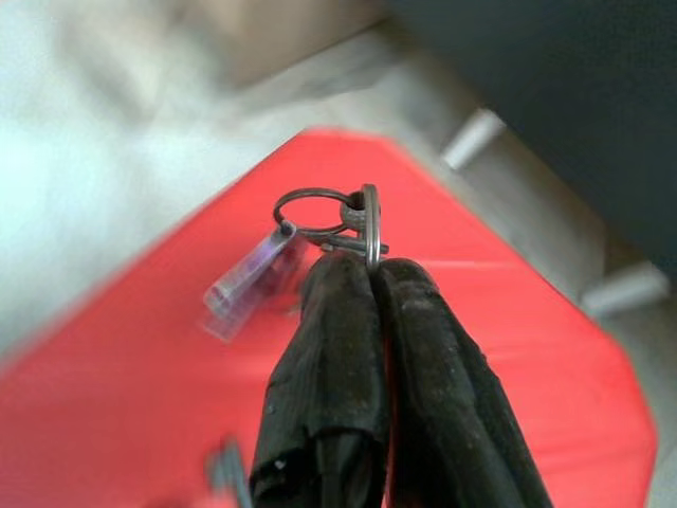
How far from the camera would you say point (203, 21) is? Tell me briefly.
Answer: Judging by eye, point (203, 21) is 0.794 metres from the camera.
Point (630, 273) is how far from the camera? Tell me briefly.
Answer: Point (630, 273) has a depth from the camera of 0.875 metres.
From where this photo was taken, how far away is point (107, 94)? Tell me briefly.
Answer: Measured from the camera, point (107, 94) is 0.669 metres away.
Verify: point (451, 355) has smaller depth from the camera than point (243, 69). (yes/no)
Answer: yes
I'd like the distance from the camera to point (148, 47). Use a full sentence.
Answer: The estimated depth of point (148, 47) from the camera is 0.740 metres.
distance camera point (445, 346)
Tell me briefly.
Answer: Point (445, 346) has a depth from the camera of 0.063 metres.
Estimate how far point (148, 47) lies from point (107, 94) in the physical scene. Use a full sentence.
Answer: A string stretched from point (107, 94) to point (148, 47) would measure 0.134 metres.
